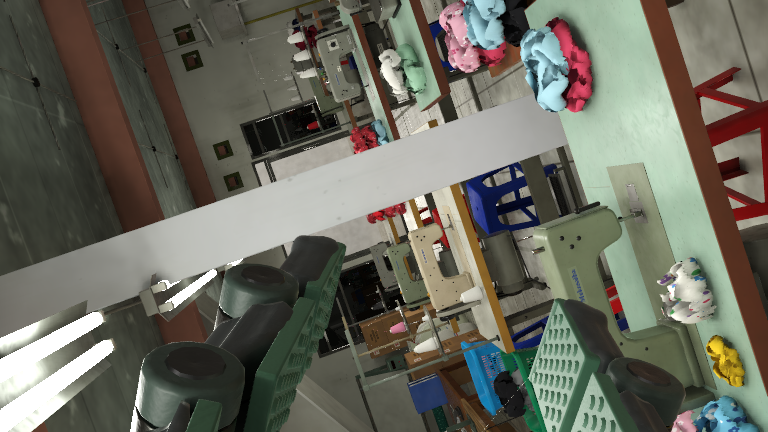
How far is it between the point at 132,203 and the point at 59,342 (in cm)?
483.0

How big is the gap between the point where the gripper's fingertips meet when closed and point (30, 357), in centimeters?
127.1

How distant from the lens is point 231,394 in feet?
0.349

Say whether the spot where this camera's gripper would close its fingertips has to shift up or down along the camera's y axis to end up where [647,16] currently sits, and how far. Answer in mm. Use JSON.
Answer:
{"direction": "up", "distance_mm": 388}

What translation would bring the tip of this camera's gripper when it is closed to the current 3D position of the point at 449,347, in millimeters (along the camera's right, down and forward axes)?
(699, 1398, 7503)

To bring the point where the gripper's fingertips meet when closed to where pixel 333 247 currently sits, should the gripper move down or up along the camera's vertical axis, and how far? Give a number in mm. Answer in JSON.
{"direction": "up", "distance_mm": 23}

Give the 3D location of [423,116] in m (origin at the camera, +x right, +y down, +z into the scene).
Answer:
(0.406, -1.024, 7.262)

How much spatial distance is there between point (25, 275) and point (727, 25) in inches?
97.28

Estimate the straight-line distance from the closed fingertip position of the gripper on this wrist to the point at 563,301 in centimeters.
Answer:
3.7

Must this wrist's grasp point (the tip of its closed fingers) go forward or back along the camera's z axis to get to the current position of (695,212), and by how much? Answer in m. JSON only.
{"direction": "forward", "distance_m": 1.160}

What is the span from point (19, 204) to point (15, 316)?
5.900 ft

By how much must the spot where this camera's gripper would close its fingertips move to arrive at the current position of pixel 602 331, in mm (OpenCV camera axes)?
(39, -3, 1)

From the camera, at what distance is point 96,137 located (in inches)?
233.46

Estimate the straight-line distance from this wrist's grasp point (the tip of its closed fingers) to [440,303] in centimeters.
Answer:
351.8

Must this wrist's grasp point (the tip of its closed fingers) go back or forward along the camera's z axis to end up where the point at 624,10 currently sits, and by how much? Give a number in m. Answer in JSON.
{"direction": "forward", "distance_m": 1.159}

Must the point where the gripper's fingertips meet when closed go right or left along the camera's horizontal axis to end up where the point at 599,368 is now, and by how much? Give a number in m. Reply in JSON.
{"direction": "right", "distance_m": 0.034}

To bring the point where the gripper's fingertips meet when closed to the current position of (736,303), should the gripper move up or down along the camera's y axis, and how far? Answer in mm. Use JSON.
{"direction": "down", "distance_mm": 130}

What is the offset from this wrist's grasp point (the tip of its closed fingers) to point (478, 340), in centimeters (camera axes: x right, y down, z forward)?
(99.7, 130.0, 737.5)

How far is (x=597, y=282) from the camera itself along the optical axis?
1498 mm

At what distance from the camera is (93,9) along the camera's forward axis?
7995 millimetres
